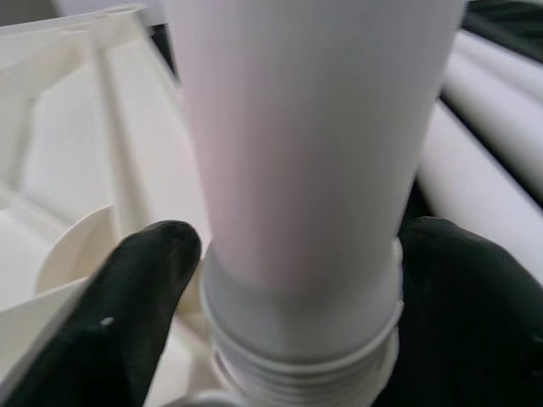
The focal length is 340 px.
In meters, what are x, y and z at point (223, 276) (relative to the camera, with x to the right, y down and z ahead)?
(-0.009, 0.015, 0.066)

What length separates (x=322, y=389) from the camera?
69 mm

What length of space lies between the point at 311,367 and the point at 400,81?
0.05 meters

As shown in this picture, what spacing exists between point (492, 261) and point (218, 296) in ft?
0.18

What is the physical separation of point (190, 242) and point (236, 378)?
3.4 centimetres

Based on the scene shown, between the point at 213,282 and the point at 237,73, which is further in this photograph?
the point at 213,282

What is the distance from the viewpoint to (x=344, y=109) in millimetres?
40

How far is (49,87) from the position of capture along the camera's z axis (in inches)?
11.49

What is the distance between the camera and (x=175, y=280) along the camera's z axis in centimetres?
7.5

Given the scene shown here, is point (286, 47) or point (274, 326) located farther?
point (274, 326)

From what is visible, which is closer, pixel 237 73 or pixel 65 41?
pixel 237 73

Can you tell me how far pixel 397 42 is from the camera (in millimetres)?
38

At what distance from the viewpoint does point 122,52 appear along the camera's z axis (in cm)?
31.6

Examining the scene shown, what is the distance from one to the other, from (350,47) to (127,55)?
0.33m

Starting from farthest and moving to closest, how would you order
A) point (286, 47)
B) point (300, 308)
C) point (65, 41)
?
1. point (65, 41)
2. point (300, 308)
3. point (286, 47)

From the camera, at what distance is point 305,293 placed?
0.194ft

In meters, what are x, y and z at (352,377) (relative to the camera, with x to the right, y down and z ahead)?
(0.016, 0.035, 0.067)

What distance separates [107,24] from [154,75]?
0.552 feet

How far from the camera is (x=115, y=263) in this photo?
0.07 meters

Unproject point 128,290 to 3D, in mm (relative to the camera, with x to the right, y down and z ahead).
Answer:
(-27, 17, 64)

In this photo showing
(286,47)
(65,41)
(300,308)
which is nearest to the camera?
(286,47)

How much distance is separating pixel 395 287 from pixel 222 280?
0.03m

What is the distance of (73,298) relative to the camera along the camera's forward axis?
6.1 cm
